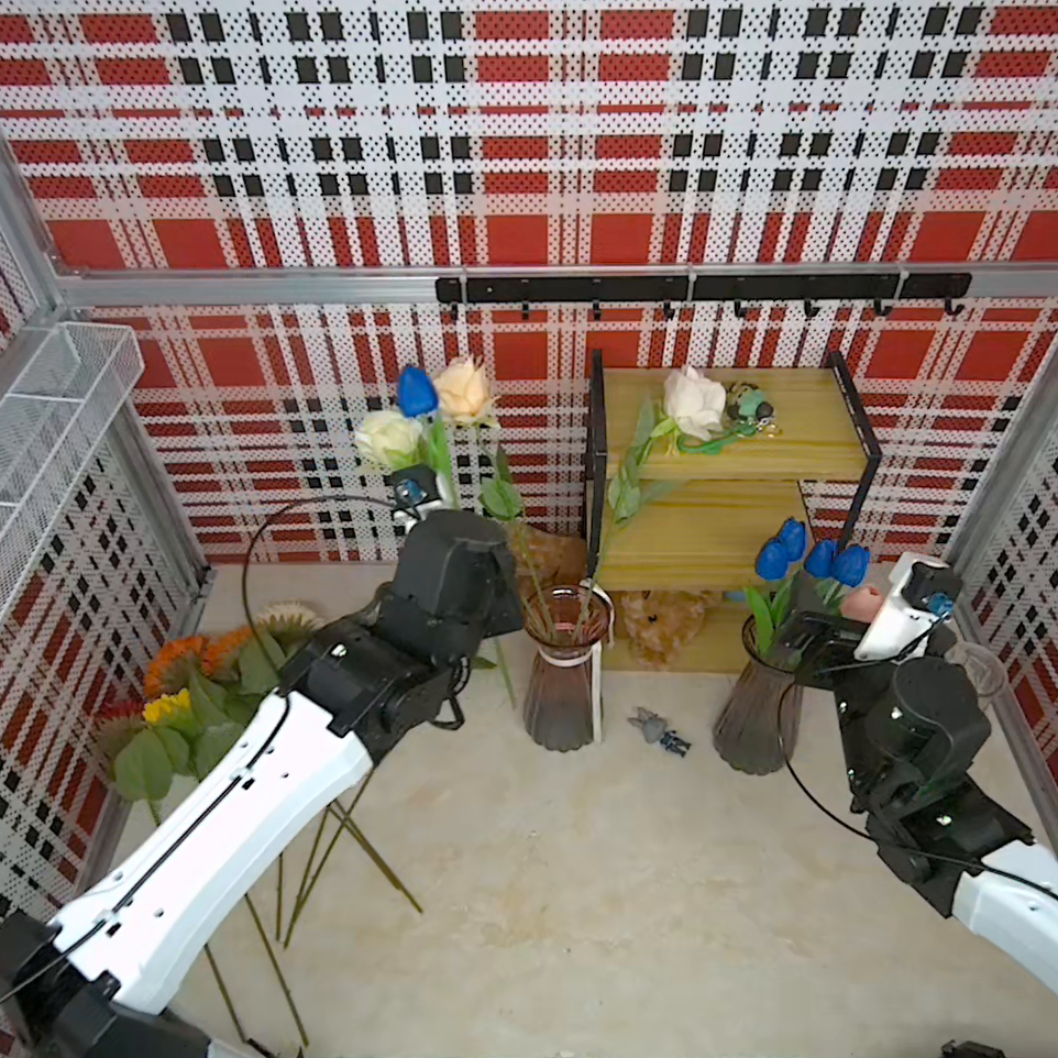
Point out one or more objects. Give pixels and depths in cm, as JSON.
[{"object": "black hook rail", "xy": [883, 288], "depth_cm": 90.8}, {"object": "small yellow daisy", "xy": [149, 714], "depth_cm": 100.8}, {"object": "red daisy flower", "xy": [113, 723], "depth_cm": 100.8}, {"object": "green toy with lanyard", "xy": [748, 412], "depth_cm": 89.5}]
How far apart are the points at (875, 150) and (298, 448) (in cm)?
78.2
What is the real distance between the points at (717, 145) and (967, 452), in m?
0.57
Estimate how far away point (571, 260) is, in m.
0.92
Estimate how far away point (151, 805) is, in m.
0.98
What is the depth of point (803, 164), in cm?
83.8
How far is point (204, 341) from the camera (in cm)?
98.8
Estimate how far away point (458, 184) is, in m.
0.85
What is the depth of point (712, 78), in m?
0.78
